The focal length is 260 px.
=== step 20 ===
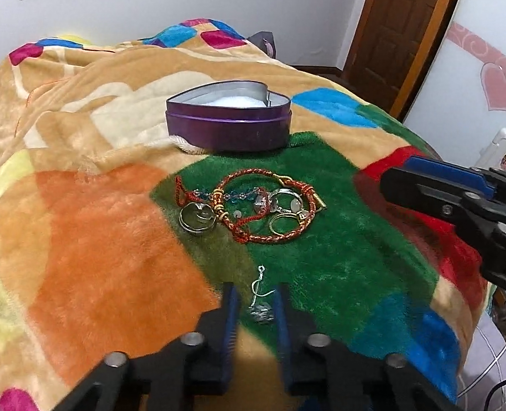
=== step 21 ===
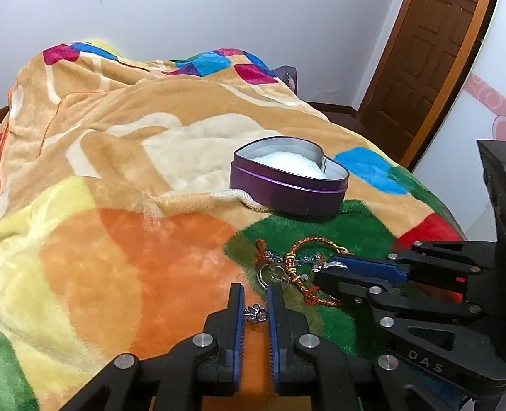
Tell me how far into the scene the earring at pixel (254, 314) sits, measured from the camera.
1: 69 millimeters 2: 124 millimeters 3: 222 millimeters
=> 2
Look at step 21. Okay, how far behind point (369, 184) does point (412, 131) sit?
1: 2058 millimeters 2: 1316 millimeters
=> 2
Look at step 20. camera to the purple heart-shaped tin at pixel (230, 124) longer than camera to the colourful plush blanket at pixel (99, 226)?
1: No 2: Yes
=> 2
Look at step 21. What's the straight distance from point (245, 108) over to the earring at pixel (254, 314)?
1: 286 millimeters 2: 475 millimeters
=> 1
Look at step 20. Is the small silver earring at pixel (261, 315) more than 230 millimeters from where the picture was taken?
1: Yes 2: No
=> 2
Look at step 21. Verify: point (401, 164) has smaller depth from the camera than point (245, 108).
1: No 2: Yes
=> 1
